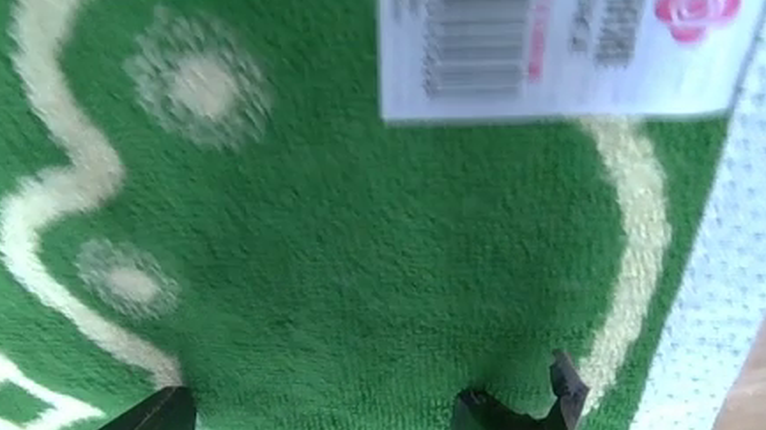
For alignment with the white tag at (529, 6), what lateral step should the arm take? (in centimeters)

Right: 2.9 cm

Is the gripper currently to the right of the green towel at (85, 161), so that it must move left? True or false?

True

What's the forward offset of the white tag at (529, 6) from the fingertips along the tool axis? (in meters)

0.008 m

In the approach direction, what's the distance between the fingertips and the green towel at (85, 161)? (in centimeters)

1.3 cm

